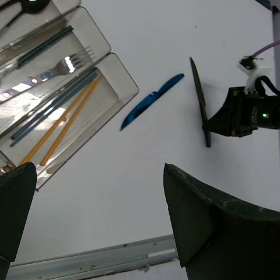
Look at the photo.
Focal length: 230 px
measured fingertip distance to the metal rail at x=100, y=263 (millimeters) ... 307
